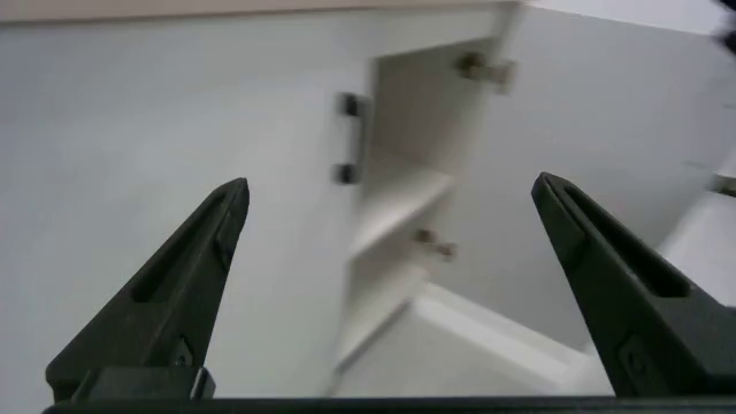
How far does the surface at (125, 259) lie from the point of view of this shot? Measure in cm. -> Somewhere near 26.5 centimetres.
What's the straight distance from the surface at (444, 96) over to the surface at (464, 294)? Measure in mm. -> It comes to 467 millimetres.
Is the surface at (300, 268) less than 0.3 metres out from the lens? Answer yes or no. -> no
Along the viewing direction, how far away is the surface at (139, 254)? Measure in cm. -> About 27.3 centimetres from the camera.
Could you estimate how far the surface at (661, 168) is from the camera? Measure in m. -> Somewhere near 0.617 metres.
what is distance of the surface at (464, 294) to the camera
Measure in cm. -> Its depth is about 90.2 centimetres.
